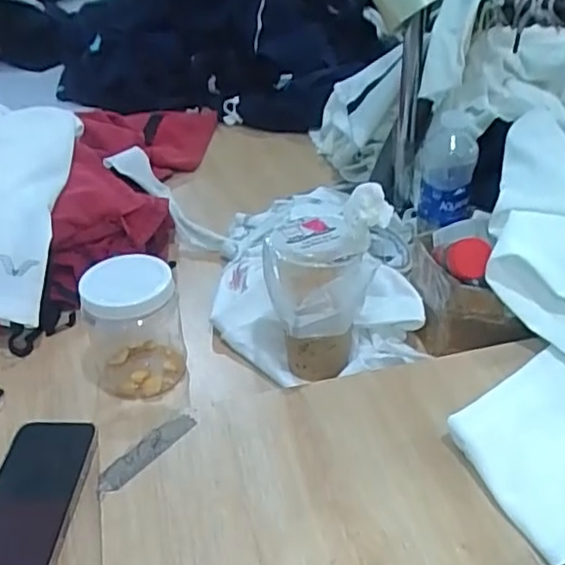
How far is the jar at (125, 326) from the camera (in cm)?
65.8
